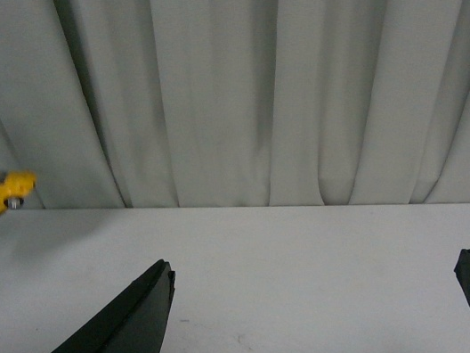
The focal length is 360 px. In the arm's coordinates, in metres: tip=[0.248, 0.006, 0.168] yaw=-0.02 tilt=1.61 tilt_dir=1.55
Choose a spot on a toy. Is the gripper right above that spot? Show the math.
Toy: at (5, 192)
Going straight down, the gripper lands: below the image
Offset right in the image ~ -0.289 m
Offset up in the image ~ 0.240 m
Image right, in the arm's axes = (cos(yaw), sin(yaw)) = (cos(-0.02), sin(-0.02)) = (1.000, -0.020)
Image up, in the arm's axes = (-sin(yaw), cos(yaw)) = (0.020, 1.000)
Move = offset right * image right + offset up * image up = -0.289 * (1.000, -0.020) + 0.240 * (0.020, 1.000) = (-0.284, 0.246) m
Goal = tip + move = (0.248, 0.006) + (-0.284, 0.246) = (-0.036, 0.252) m
Length of the move = sqrt((-0.284)**2 + 0.246**2) = 0.376 m
Lined up (within 0.02 m)? 0.376 >= 0.02, so no
